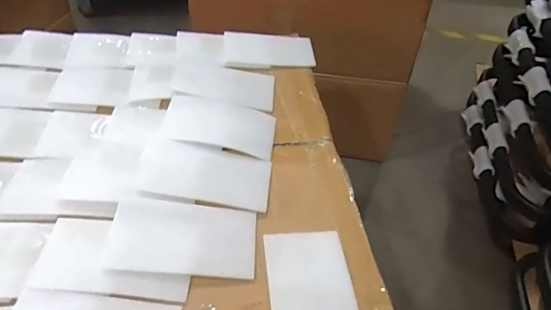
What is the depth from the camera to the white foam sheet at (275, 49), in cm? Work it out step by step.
Edge pixels: (223, 48), (314, 55)
Physical size across the line of sight: about 14.8 cm
Size in the image = sqrt((314 - 223)^2 + (55 - 48)^2) = 91 px
Focal length: about 420 px
Distance = focal length * physical size / size in the image = 420 * 14.8 / 91 = 68.3 cm
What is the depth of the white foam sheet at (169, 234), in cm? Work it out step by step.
Edge pixels: (108, 232), (255, 243)
Physical size across the line of sight: about 15.2 cm
Size in the image = sqrt((255 - 108)^2 + (243 - 232)^2) = 147 px
Distance = focal length * physical size / size in the image = 420 * 15.2 / 147 = 43.4 cm
